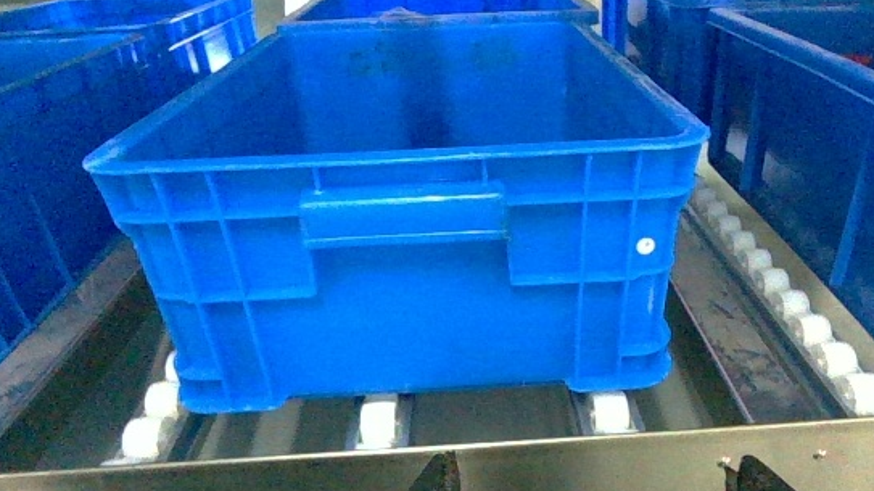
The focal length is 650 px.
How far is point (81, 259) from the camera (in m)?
0.569
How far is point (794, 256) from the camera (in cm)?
61.6
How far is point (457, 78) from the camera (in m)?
0.712
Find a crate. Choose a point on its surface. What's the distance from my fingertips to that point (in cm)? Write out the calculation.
Where the fingertips would meet: at (554, 452), depth ≈ 10.1 cm
Crate: at (432, 205), depth ≈ 32.2 cm
Ahead = object depth − fingertip depth = 32.2 − 10.1 = 22.1 cm
Right of the fingertips ≈ -4.1 cm
Down from the fingertips ≈ -7.4 cm
Straight-line distance = √(ahead² + right² + down²) = √(22.1² + (-4.1)² + (-7.4)²) = 23.7 cm
